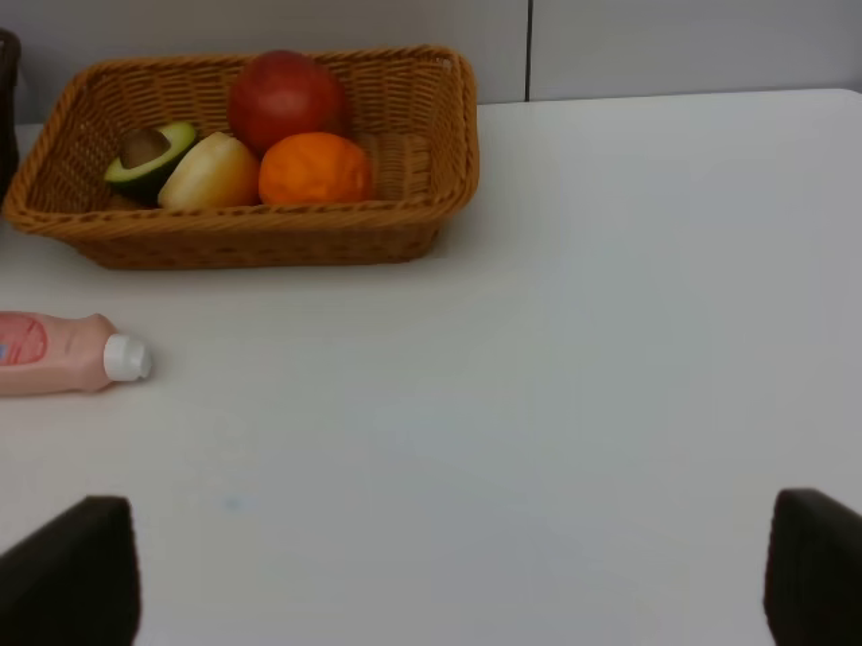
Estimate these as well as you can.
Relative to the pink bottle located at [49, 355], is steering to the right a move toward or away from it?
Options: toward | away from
away from

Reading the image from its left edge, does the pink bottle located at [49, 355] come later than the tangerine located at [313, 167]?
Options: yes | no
no

